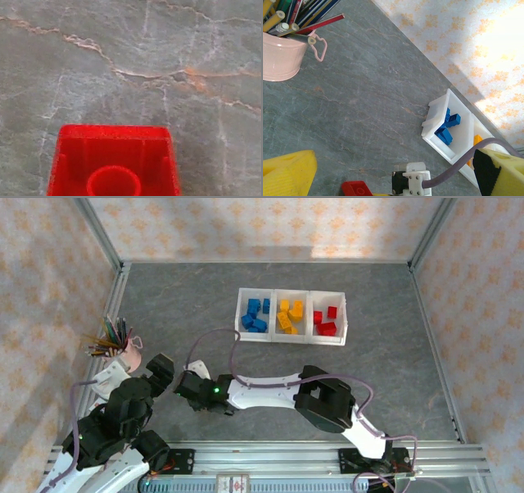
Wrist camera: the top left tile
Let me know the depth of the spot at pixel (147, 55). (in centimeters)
12.8 centimeters
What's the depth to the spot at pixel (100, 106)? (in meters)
0.127 meters
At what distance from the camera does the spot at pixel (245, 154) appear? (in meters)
0.120 meters
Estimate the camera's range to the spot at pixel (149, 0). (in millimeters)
130 millimeters
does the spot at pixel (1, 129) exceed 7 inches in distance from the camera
no
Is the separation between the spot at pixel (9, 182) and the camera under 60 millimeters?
no
